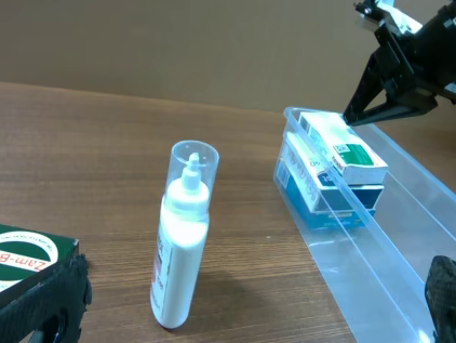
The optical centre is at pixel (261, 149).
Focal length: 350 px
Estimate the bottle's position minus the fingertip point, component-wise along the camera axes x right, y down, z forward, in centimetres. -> (-4.6, 1.2, 12.0)
